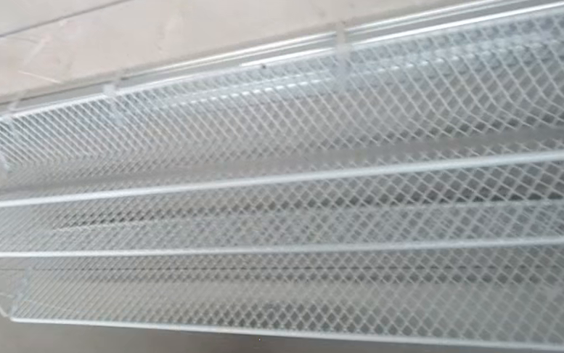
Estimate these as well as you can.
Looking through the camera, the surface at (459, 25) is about 33.2 cm away.
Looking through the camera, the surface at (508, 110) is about 36.1 cm away.
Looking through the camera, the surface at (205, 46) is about 35.4 cm away.
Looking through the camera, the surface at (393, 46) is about 33.6 cm away.
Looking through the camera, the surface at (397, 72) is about 34.6 cm away.
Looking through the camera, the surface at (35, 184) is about 37.8 cm away.
